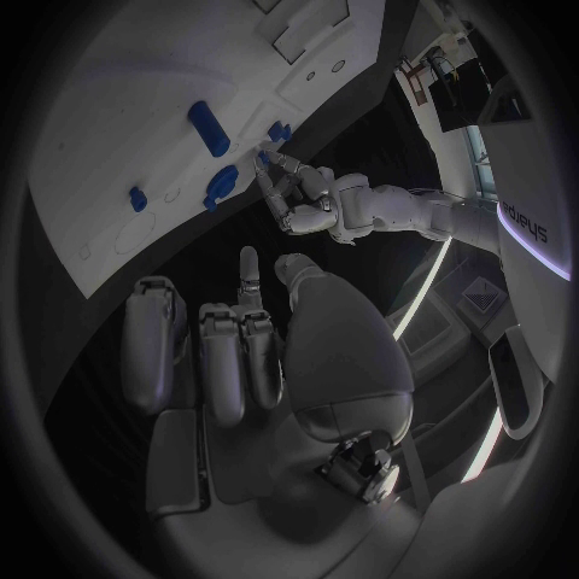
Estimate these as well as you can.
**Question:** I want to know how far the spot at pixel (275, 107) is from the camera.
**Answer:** Approximately 6.6 inches.

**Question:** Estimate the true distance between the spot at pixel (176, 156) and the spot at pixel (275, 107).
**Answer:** Approximately 5.6 inches.

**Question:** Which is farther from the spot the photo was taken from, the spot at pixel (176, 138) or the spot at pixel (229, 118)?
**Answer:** The spot at pixel (229, 118).

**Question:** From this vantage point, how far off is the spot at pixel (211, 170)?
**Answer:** Approximately 8.0 inches.

